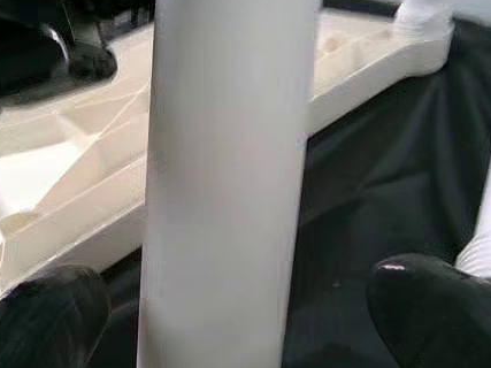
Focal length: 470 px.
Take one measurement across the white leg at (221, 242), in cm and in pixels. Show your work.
True size ≈ 3.2 cm
Endpoints: (145, 236), (292, 248)
Size in pixels = √((292 - 145)² + (248 - 236)²) = 147 px
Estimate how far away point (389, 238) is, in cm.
27.1
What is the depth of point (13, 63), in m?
0.106
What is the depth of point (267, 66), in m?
0.091
